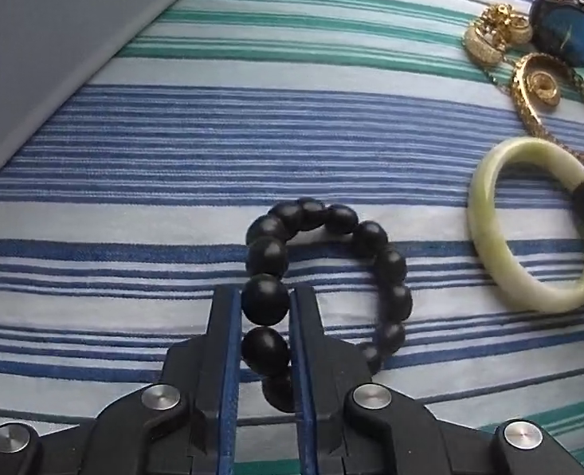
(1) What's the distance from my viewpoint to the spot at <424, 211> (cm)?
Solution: 18.8 centimetres
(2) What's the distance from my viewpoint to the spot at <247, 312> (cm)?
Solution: 12.4 centimetres
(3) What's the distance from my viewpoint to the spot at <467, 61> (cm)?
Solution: 22.4 centimetres
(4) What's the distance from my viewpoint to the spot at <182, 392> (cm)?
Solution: 8.1 centimetres
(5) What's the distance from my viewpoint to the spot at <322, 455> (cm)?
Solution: 7.1 centimetres
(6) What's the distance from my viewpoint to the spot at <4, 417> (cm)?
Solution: 13.1 centimetres
